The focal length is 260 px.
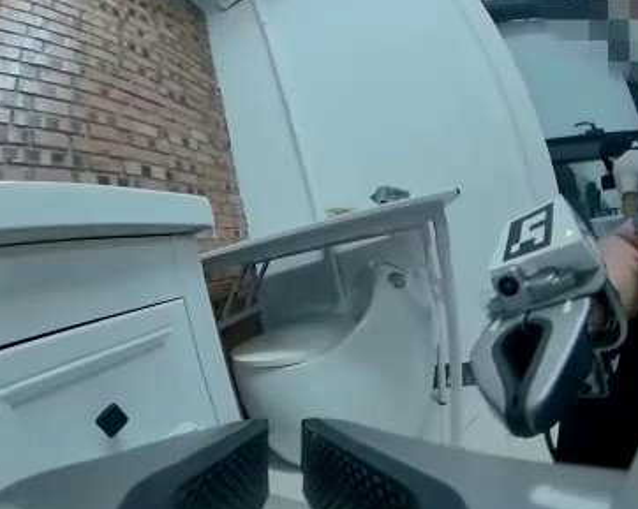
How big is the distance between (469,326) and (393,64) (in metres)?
1.231

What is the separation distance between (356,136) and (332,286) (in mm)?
703

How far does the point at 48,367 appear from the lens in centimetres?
15.7

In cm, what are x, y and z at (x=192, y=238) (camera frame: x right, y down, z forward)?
(-19.7, -2.8, 38.8)

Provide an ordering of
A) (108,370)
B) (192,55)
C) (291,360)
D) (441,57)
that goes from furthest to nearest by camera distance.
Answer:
(192,55) > (441,57) > (291,360) > (108,370)

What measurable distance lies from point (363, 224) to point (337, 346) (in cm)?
28.7

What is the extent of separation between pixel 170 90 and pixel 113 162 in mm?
572

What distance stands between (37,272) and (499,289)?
1.419ft

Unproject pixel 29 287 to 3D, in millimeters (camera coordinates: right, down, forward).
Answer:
(-269, 25, 160)

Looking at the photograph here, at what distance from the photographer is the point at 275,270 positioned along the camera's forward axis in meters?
1.244

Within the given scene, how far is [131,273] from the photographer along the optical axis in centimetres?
27.8

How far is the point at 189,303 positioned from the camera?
35.3 centimetres

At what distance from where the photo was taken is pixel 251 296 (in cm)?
114.6

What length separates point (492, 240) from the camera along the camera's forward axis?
105.9 cm

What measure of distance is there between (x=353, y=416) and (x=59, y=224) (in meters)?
0.687

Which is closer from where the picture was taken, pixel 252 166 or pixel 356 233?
pixel 356 233

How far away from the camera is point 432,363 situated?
664 millimetres

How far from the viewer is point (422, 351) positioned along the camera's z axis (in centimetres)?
64.3

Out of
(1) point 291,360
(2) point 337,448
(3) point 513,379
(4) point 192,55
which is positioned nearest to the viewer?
(2) point 337,448

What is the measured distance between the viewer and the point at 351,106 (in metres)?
1.215

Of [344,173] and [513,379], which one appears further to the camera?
[344,173]

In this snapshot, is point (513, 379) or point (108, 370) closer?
point (513, 379)

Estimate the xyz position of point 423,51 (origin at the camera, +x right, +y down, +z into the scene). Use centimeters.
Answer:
(51.2, -94.0, 108.5)
